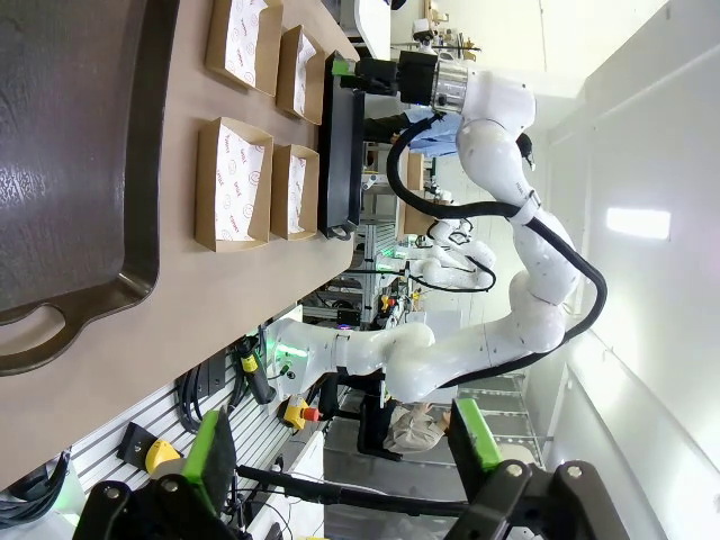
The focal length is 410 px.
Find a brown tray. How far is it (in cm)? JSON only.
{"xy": [83, 62], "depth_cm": 22.7}
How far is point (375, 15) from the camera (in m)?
1.270
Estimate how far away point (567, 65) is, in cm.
396.7
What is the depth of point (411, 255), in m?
3.000
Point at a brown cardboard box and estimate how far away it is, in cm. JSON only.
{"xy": [206, 235], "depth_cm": 41.3}
